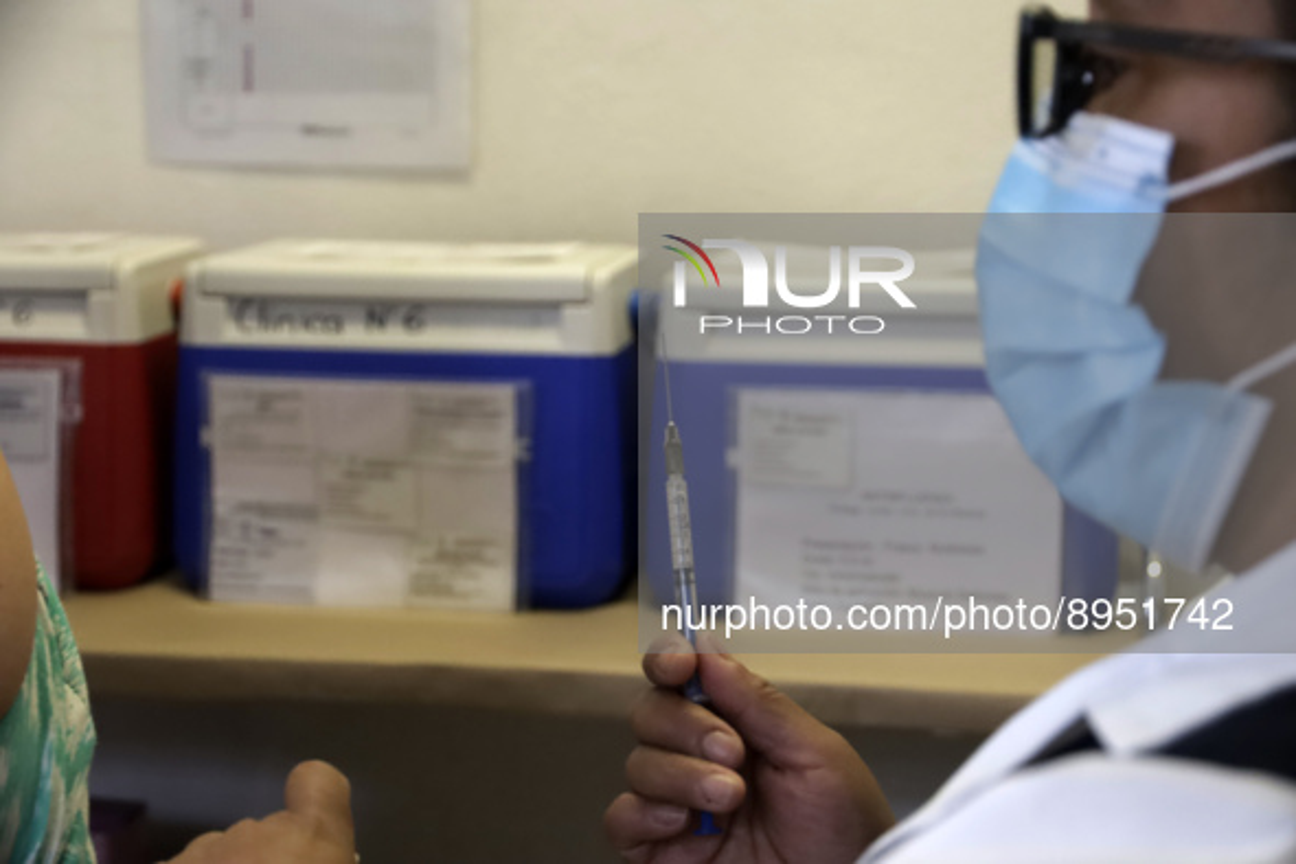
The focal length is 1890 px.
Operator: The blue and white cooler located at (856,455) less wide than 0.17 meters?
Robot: No
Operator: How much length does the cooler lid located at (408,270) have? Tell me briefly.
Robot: Estimated 0.31 meters.
